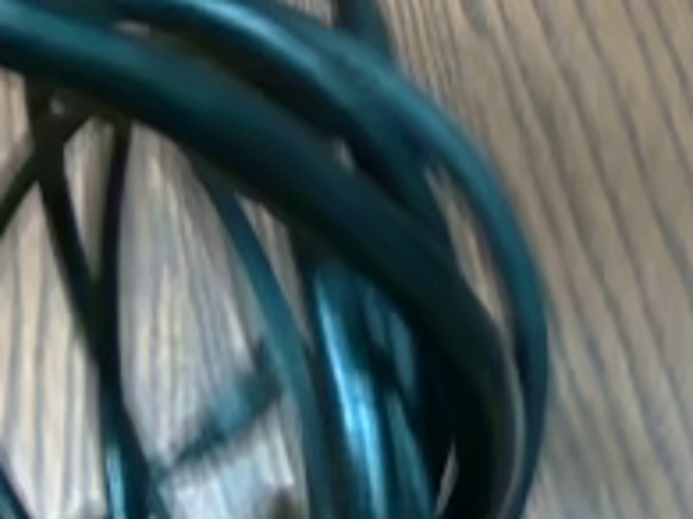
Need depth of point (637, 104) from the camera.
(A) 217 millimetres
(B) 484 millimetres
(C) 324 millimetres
(C)
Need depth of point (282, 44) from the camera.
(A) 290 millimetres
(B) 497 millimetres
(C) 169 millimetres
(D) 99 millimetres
(D)
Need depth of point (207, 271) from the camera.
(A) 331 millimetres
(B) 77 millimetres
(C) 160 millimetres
(A)
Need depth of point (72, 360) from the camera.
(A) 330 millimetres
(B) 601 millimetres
(A)
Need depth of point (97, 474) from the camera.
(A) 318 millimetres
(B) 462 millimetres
(A)
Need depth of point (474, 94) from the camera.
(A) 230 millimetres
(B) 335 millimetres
(B)
